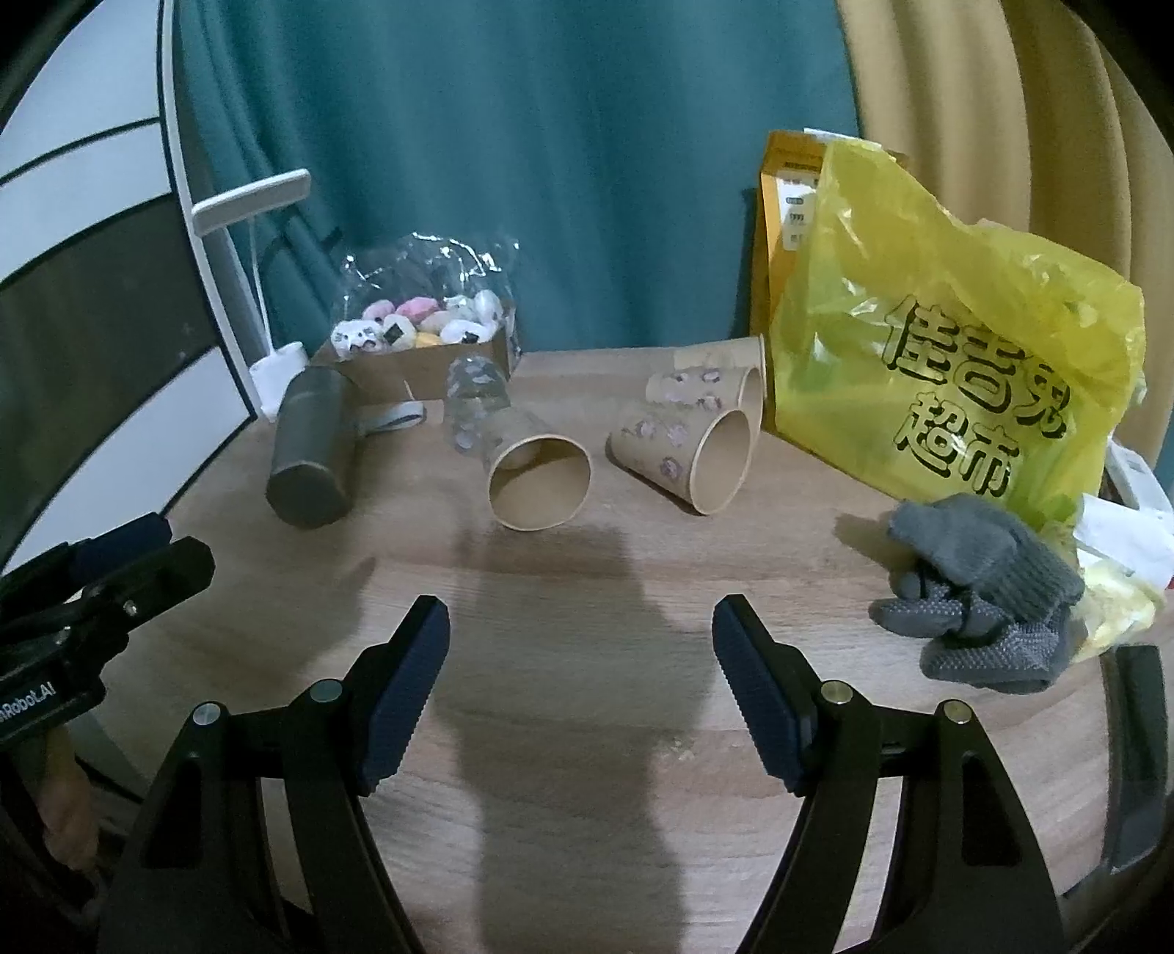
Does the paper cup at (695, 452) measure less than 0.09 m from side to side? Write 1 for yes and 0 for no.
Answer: 1
